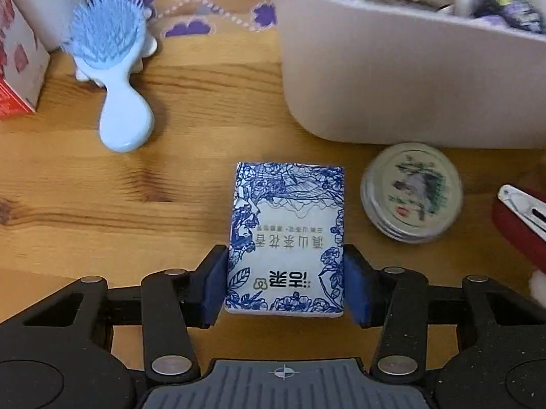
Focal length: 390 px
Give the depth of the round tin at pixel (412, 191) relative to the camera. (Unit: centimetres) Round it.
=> 19 cm
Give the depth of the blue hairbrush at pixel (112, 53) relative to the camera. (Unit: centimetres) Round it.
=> 23 cm
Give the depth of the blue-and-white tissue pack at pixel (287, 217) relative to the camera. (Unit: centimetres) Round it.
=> 13 cm
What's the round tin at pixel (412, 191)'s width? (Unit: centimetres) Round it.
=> 5 cm
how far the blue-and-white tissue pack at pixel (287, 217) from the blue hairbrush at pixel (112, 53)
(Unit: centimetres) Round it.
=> 18 cm
